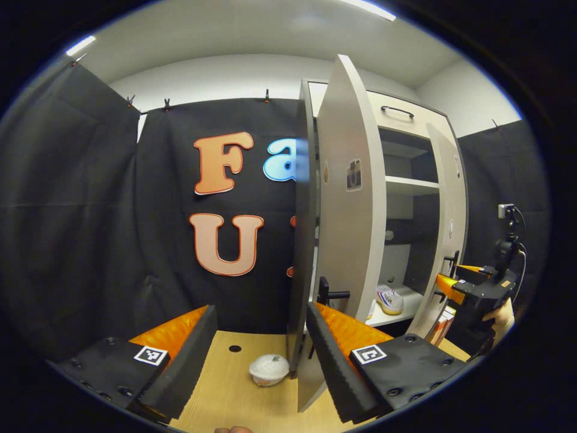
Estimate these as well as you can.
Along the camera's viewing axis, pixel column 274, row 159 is 79.7 cm out.
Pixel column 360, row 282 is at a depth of 17.7 cm.
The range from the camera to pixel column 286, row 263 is 84.4 cm.
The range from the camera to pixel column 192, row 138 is 76.5 cm.
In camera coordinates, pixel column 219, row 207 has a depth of 78.3 cm.
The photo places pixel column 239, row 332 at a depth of 85.5 cm.
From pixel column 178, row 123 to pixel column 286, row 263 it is 95.3 cm.
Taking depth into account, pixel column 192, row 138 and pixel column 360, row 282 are 93.7 cm apart.
